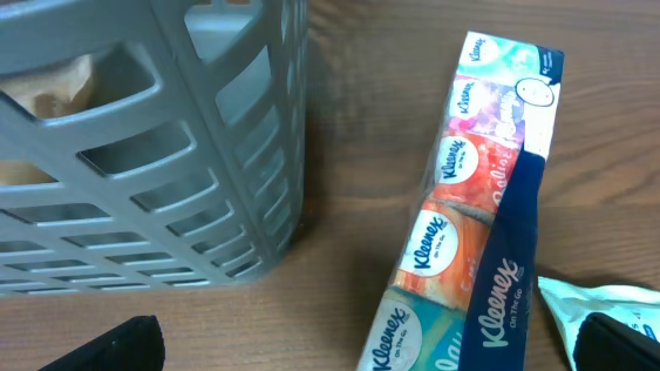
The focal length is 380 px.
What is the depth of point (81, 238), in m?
0.13
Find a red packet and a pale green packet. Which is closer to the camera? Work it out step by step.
Red packet: pixel (447, 241), depth ~ 19.6 cm
Pale green packet: pixel (407, 369), depth ~ 16.9 cm
Depths: 16.9 < 19.6
Closer to the camera: pale green packet
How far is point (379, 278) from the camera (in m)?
0.25
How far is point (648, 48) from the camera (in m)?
0.36
